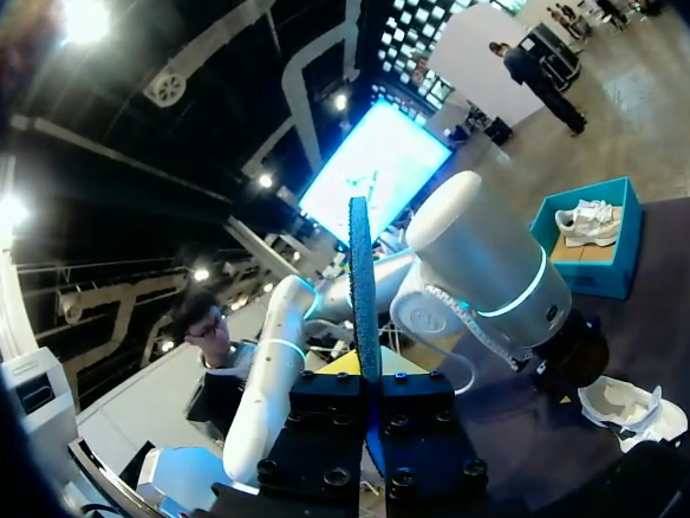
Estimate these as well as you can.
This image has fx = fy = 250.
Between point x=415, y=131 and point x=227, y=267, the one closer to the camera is point x=415, y=131.
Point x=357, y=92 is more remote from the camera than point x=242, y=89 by 2.3 m.
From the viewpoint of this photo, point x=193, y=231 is 5.2 m away.
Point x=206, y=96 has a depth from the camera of 3.2 m.
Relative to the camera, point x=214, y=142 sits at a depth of 4.2 m.
